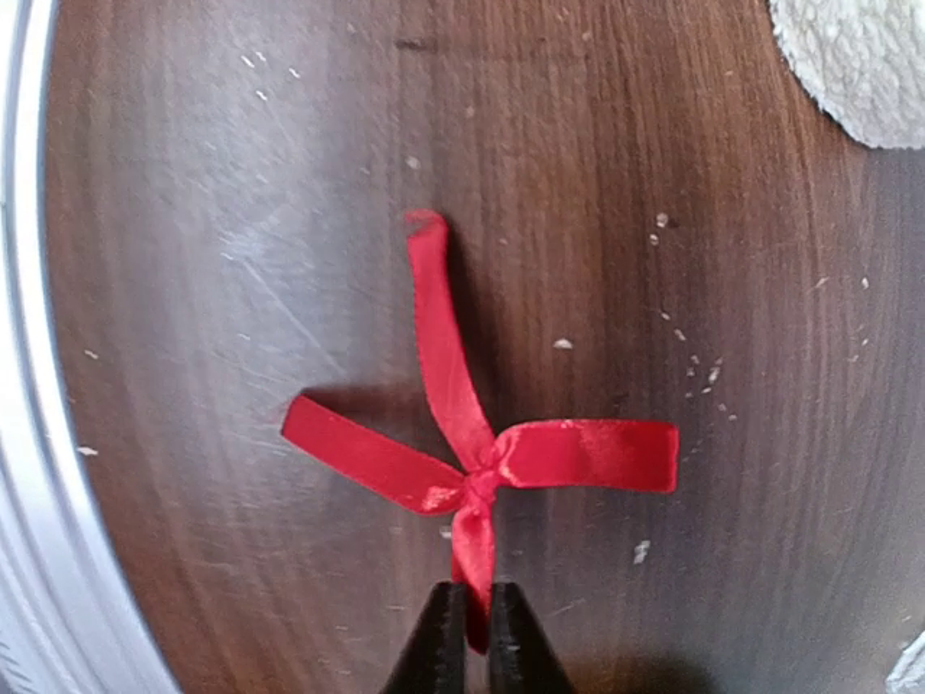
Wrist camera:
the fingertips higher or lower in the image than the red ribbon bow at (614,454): Lower.
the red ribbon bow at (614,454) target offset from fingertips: Right 3 centimeters, up 3 centimeters and forward 1 centimeter.
